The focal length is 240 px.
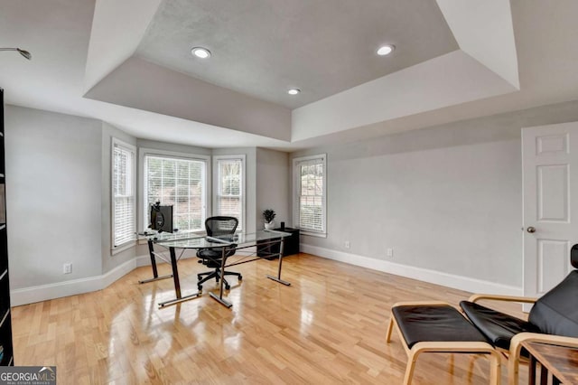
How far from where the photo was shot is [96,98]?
2.59 m

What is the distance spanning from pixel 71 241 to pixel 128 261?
1061 mm

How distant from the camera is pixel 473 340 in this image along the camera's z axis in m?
1.54

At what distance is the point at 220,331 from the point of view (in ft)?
7.70

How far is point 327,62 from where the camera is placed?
112 inches

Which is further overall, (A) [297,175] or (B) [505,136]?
(A) [297,175]

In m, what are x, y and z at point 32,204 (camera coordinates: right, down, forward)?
(-3.13, 0.15, 2.93)

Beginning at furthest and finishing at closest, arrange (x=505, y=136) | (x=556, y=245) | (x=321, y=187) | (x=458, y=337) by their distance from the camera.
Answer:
(x=321, y=187)
(x=505, y=136)
(x=556, y=245)
(x=458, y=337)

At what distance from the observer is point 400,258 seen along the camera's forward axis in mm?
3998

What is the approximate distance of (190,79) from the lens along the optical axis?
3.17m

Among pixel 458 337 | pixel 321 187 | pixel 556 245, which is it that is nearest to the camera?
pixel 458 337

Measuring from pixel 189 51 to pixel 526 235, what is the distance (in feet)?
14.1

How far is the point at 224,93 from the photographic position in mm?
3549

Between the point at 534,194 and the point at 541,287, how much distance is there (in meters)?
1.04

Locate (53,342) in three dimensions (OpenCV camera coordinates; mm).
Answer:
(-2106, 1338, 2152)

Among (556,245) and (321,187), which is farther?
(321,187)

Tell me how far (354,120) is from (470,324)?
2745 mm

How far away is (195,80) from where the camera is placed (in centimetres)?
323

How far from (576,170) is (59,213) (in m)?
6.03

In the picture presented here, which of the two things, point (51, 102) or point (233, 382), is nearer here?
point (233, 382)

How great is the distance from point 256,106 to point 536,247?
4.09 m

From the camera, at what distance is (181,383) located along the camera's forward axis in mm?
1691

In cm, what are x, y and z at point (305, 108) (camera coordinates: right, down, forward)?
(29, -147, 422)
